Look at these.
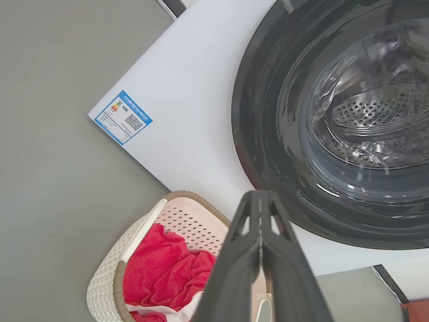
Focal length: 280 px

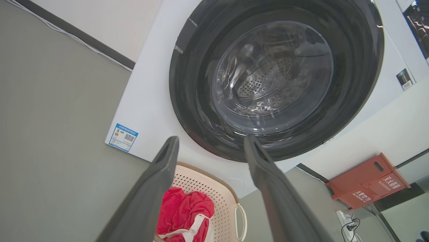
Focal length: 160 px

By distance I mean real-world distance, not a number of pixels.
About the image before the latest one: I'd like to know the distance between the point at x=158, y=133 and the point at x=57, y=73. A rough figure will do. 23 centimeters
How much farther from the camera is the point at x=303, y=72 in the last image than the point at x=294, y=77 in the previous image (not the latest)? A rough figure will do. 7 centimeters
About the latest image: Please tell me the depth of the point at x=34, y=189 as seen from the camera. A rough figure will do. 39 centimeters
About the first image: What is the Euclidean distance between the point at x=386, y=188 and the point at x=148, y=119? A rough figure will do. 45 centimeters
